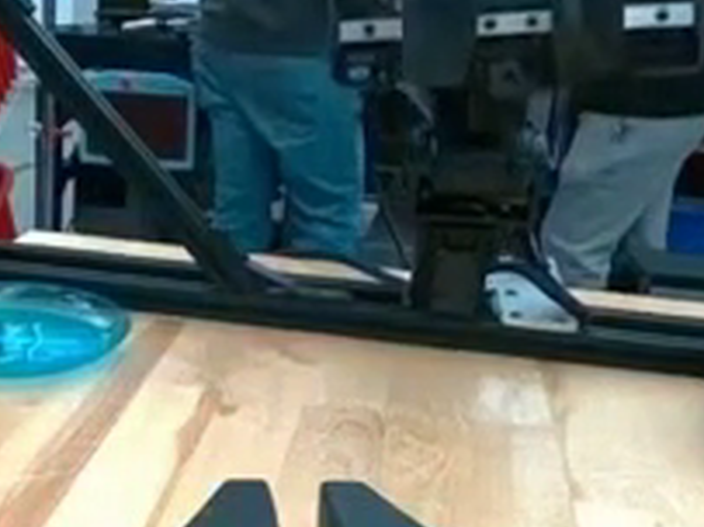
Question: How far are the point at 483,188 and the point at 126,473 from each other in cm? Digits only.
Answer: 31.0

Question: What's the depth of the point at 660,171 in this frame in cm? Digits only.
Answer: 256.5

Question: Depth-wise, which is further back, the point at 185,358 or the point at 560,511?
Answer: point at 185,358

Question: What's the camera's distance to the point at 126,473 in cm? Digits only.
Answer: 52.6

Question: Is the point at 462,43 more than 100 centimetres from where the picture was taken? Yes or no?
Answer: no

